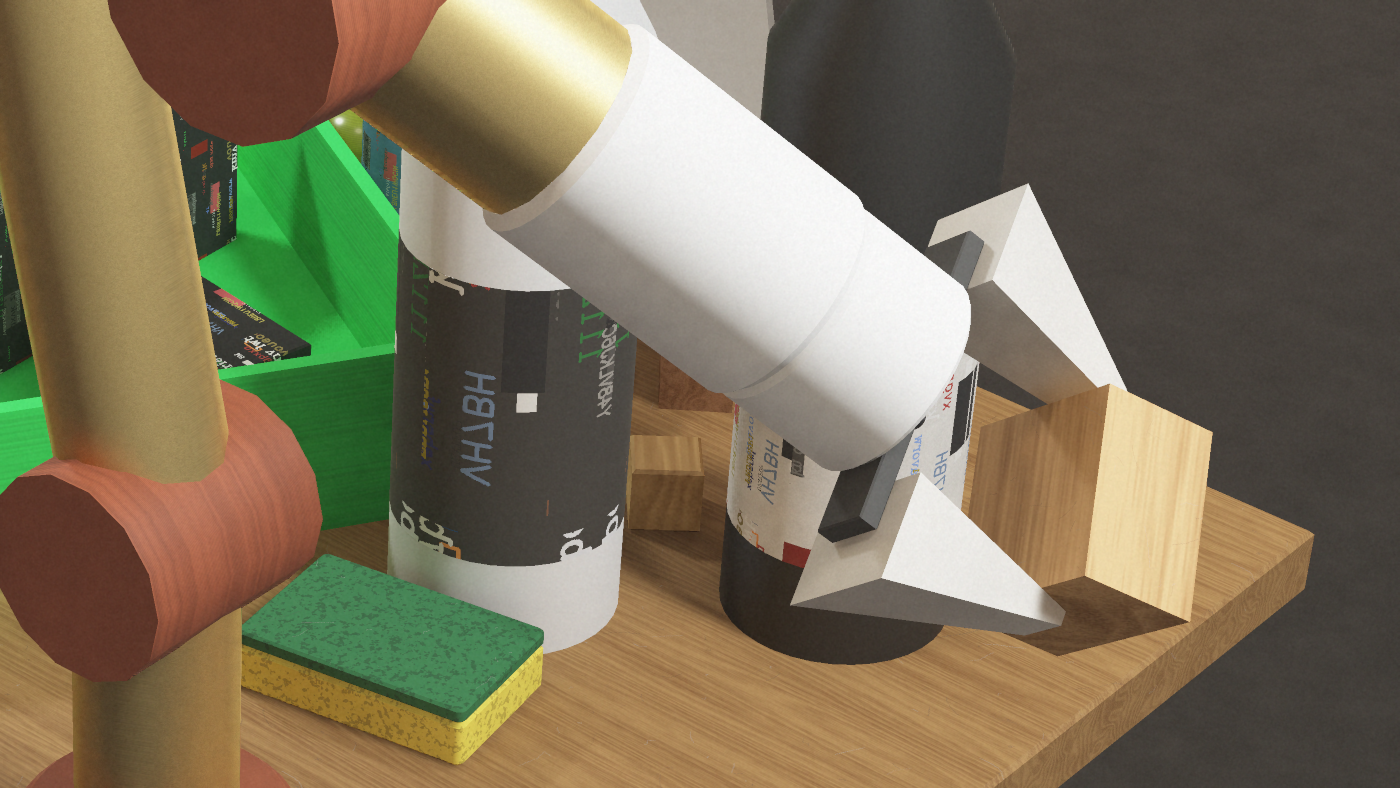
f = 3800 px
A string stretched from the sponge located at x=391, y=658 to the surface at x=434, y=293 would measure 0.13m.
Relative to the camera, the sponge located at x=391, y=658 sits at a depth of 1.36m.
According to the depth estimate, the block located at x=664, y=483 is 1.47m from the camera.
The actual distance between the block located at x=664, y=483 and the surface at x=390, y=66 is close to 0.63m.
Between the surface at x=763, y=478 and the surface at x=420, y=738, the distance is 0.16m.
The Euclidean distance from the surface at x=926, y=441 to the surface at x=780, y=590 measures 0.08m.
